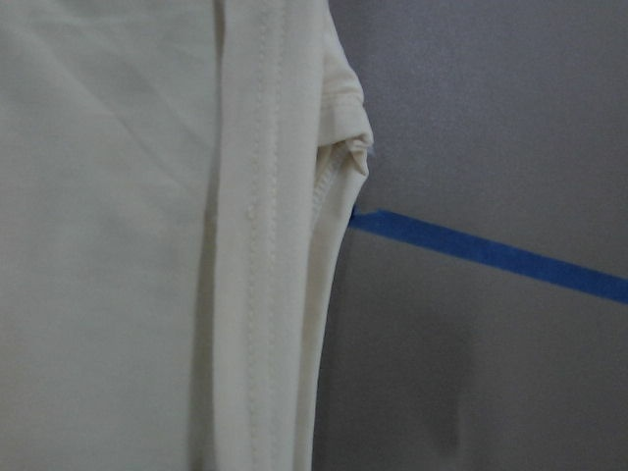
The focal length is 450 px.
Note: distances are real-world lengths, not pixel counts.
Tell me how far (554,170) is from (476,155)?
0.035 m

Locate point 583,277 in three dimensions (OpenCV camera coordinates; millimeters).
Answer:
(108, 17, 183)

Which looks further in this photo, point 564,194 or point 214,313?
point 564,194

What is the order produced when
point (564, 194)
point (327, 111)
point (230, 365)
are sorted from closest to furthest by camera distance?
point (230, 365), point (327, 111), point (564, 194)

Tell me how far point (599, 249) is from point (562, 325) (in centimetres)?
3.6

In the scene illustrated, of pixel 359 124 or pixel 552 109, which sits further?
pixel 552 109

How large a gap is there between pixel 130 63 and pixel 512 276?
0.533ft

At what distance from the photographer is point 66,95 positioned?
153 millimetres

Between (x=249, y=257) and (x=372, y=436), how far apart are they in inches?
3.08

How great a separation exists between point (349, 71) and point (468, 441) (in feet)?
0.471

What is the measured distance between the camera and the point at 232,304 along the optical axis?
5.78 inches

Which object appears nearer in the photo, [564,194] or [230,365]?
[230,365]

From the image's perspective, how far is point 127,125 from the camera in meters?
0.157

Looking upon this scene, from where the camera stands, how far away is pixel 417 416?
6.53 inches

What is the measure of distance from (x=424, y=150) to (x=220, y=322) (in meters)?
0.101

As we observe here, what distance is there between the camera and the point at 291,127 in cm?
15.2

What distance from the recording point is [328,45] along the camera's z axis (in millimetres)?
164

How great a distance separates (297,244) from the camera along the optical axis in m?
0.151

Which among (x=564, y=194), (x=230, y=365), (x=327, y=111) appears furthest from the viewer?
(x=564, y=194)

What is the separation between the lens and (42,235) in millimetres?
149

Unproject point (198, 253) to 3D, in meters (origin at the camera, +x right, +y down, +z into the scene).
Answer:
(-0.040, 0.007, 0.156)

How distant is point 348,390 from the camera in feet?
0.535

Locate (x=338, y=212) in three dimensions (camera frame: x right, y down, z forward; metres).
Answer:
(0.008, -0.008, 0.165)
